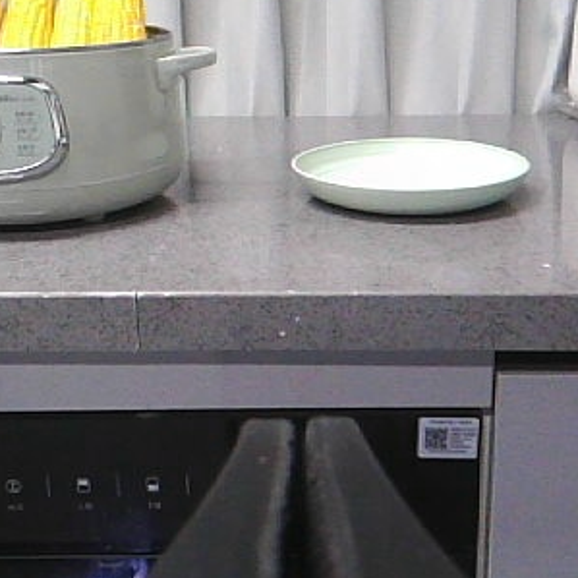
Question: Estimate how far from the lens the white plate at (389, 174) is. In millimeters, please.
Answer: 855

